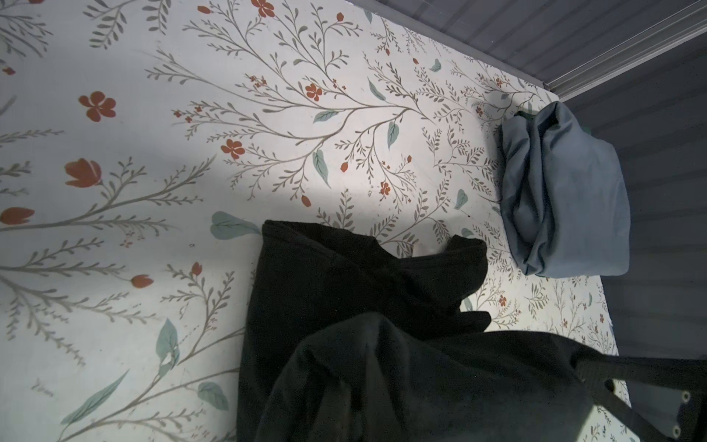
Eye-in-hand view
From the camera's point of view, which is nearer: the surface at [313, 127] or the surface at [93, 375]?
Answer: surface at [93, 375]
Are the camera and the surface at [545, 125] separated by more than 22 centimetres? Yes or no?
Answer: yes
Quick one: depth of the surface at [228, 379], in centimeters? Roughly is fine.
Answer: 16
Is the surface at [562, 214] less than 60 centimetres out from the lens? Yes or no?
Answer: yes
